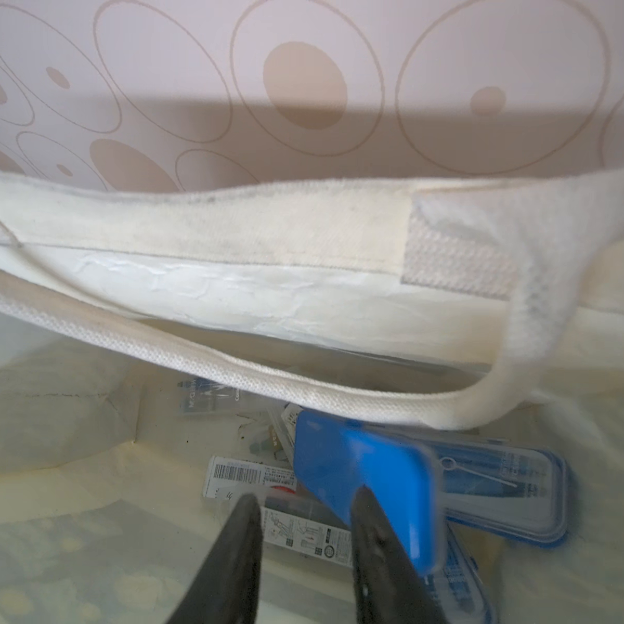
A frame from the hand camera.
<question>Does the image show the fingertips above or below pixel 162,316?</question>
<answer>Below.</answer>
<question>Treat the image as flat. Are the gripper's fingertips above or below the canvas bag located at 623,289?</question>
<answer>Below.</answer>
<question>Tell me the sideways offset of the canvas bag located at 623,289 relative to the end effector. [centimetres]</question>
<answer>6.6 cm to the right.</answer>
